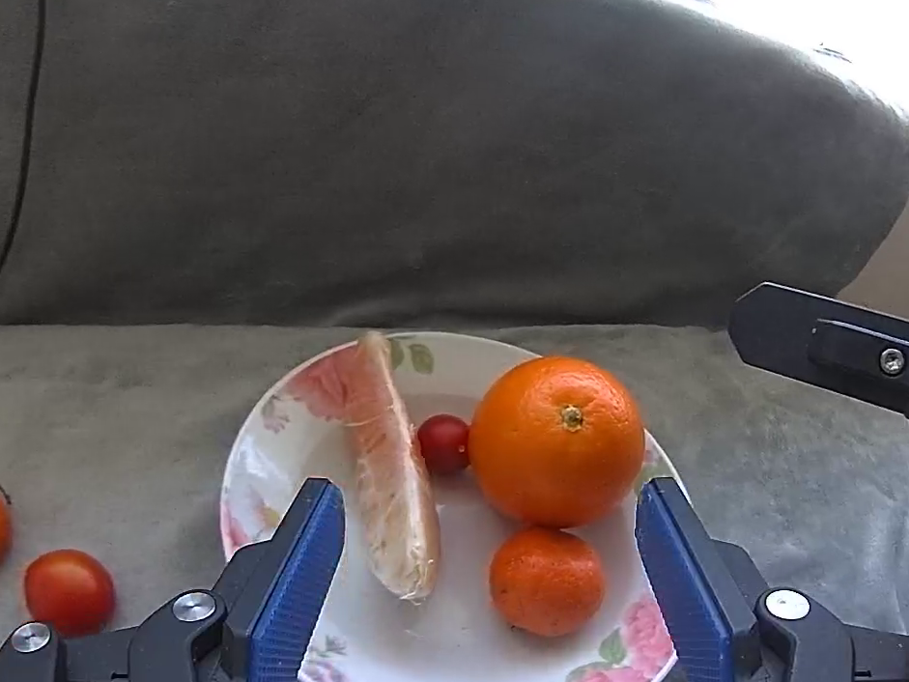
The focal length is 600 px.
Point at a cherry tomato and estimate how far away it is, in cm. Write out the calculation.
Pixel: (442, 442)
Opposite edges: (442, 413), (442, 476)
Span in pixels = 476 - 413 = 63 px
True span ~ 2.6 cm
Depth = focal length * true span / span in pixels = 600 * 2.6 / 63 = 24.8 cm
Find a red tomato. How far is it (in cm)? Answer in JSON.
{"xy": [69, 592], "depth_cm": 14.1}
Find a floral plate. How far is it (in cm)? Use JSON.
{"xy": [271, 467], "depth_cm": 20.0}
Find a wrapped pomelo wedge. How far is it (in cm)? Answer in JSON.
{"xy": [397, 476], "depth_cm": 19.7}
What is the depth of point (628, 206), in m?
0.33
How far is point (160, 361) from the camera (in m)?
0.25
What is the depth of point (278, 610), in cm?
7.8
